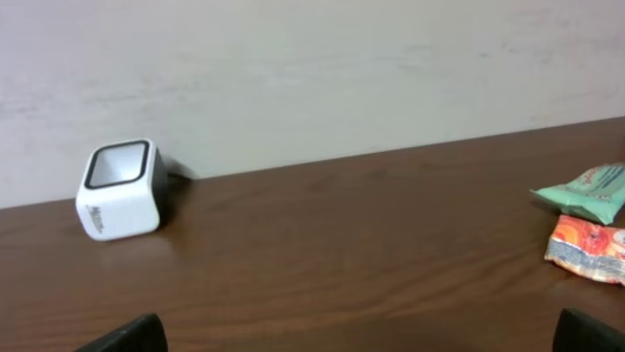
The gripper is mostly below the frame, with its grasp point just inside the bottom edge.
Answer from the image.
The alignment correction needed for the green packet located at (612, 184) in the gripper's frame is 27.0 cm to the right and 7.4 cm down.
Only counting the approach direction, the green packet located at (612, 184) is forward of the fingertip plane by 30.7 cm.
